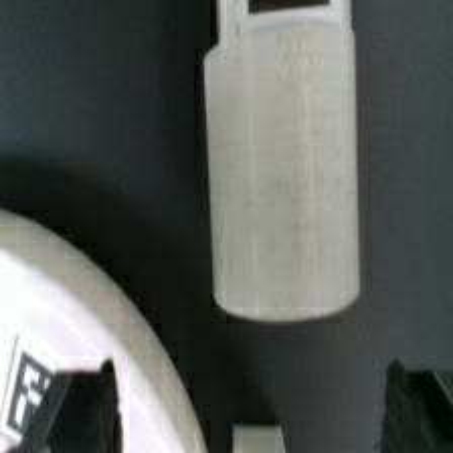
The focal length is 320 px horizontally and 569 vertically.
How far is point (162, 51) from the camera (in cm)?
11.0
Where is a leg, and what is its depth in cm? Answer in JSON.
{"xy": [284, 172], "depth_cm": 7.3}
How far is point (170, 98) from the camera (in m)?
0.11
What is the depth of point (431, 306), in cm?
13.0
